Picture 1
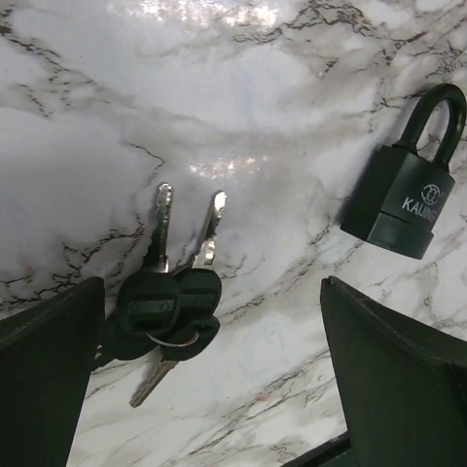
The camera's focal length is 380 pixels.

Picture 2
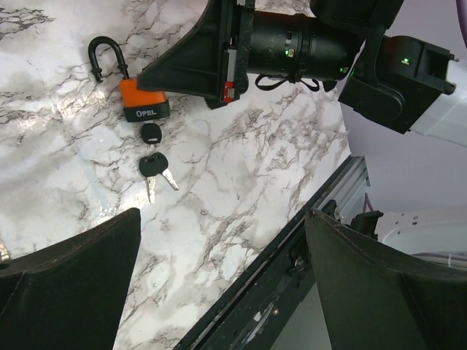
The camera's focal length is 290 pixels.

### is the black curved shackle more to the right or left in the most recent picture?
left

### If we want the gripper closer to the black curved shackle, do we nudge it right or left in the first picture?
right

